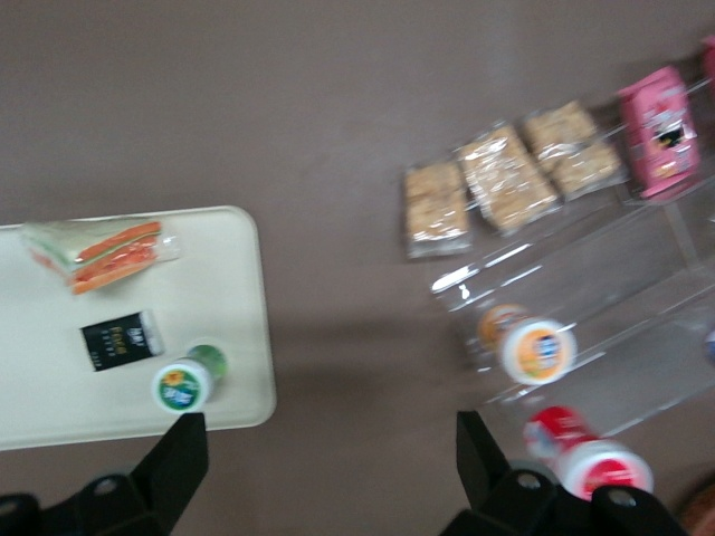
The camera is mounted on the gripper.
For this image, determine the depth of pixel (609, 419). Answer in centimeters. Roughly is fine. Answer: approximately 54cm
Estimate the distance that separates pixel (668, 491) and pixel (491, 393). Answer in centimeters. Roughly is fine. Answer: approximately 27cm
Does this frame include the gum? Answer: yes
